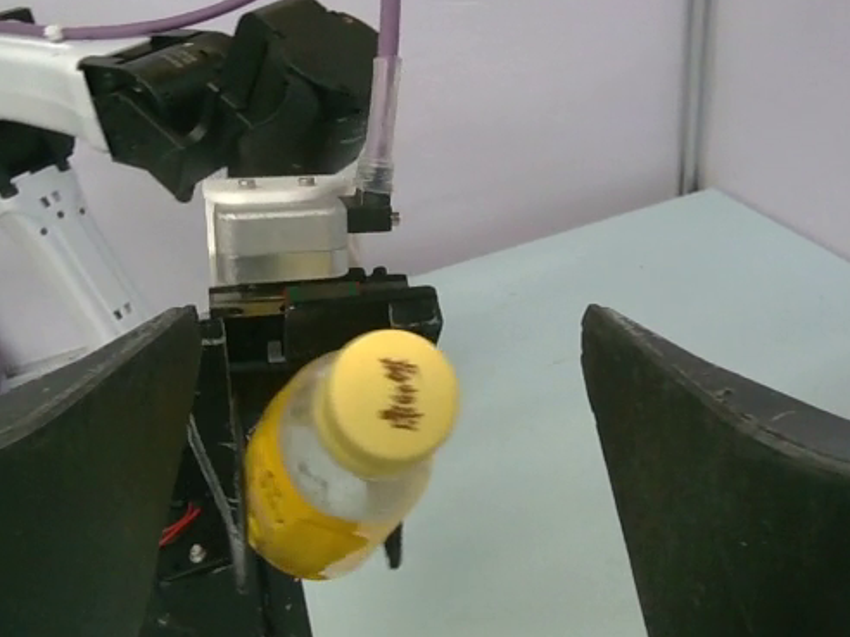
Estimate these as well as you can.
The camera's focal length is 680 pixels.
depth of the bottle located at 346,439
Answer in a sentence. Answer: Relative to the camera, the bottle located at 346,439 sits at a depth of 14.0 cm.
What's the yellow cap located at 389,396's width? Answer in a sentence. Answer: The width across the yellow cap located at 389,396 works out to 3.2 cm.
